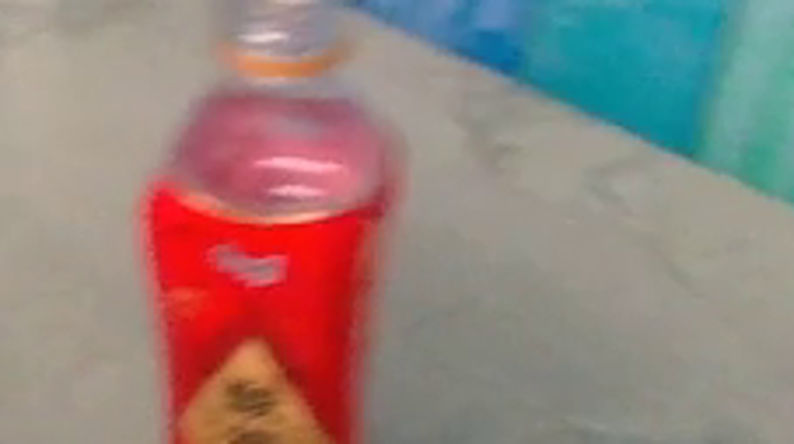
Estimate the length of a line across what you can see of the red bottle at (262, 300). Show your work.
Real span ≈ 5.5 cm
Edges: (154, 289), (370, 311)
Apparent span = √((370 - 154)² + (311 - 289)²) = 217 px
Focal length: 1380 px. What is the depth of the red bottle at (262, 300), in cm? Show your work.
Distance = focal length × real span / apparent span = 1380 × 5.5 / 217 = 35.0 cm
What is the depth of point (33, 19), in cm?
71.0
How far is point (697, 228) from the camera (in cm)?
58.6
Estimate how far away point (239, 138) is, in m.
0.321
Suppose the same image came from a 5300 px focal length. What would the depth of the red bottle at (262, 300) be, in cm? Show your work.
Distance = focal length × real span / apparent span = 5300 × 5.5 / 217 = 134.3 cm
